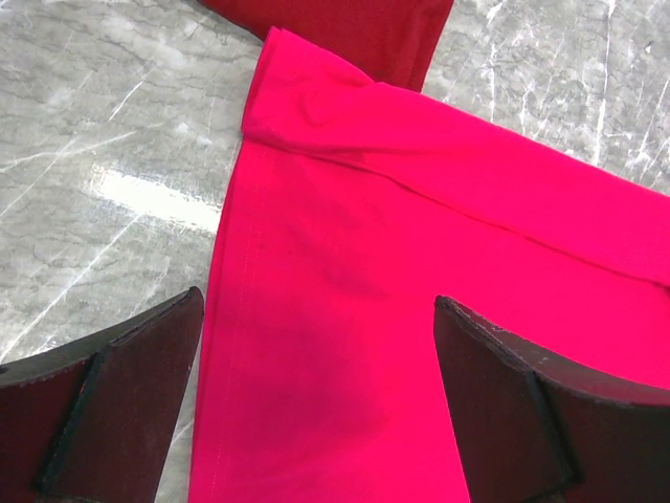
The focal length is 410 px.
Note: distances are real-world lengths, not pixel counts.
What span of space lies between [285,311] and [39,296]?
0.14m

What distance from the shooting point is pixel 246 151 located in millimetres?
263

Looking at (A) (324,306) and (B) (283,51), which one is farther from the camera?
(A) (324,306)

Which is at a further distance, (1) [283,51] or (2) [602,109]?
(2) [602,109]

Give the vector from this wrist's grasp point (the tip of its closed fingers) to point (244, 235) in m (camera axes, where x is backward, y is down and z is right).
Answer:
(-0.113, -0.030, -0.051)

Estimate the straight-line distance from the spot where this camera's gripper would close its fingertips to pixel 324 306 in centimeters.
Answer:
13.3

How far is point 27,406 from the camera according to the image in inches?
2.59

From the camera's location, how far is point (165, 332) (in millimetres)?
118

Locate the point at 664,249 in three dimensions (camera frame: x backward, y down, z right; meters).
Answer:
(-0.395, -0.004, 0.322)

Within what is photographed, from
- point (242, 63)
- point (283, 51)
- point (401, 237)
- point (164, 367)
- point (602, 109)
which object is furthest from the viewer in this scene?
point (602, 109)

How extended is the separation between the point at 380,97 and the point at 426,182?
2.81 inches

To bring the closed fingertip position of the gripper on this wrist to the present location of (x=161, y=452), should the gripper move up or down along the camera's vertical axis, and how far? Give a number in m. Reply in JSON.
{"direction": "down", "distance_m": 0.039}

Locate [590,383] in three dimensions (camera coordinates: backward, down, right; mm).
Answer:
(-72, 23, 46)

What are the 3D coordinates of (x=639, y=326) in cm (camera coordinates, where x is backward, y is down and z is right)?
(-38.7, 6.9, 29.2)

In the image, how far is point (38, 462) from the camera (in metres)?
0.07

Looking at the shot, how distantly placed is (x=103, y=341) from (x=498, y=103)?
1.118 ft

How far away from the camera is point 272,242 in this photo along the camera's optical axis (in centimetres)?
26.9

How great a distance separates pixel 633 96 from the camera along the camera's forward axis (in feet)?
1.29

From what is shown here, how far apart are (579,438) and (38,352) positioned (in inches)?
10.37

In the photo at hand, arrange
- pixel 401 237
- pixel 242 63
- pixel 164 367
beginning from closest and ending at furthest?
pixel 164 367, pixel 242 63, pixel 401 237

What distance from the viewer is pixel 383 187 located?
11.55 inches

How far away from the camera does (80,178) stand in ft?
0.77

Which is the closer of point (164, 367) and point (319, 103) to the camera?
point (164, 367)

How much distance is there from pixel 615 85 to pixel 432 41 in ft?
0.69

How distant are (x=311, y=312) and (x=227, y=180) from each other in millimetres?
103

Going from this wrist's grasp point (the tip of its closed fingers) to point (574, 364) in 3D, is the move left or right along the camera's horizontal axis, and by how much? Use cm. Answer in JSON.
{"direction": "right", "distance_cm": 5.7}

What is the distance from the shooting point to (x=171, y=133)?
251 millimetres
